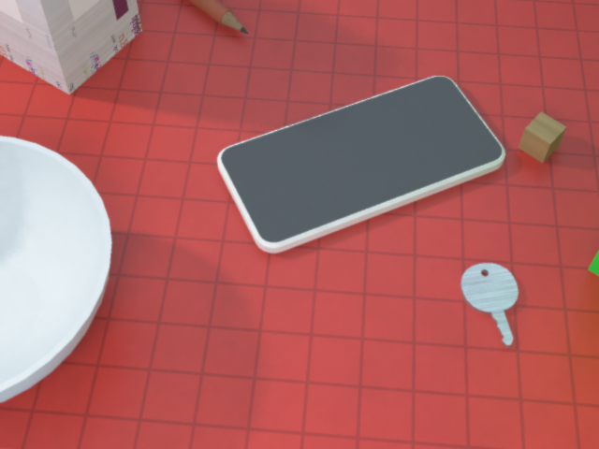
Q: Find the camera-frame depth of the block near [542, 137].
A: Roughly 46.4 centimeters
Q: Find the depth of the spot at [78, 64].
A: Roughly 49.1 centimeters
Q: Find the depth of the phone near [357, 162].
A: Roughly 46.4 centimeters
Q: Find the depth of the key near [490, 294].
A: Roughly 42.5 centimeters
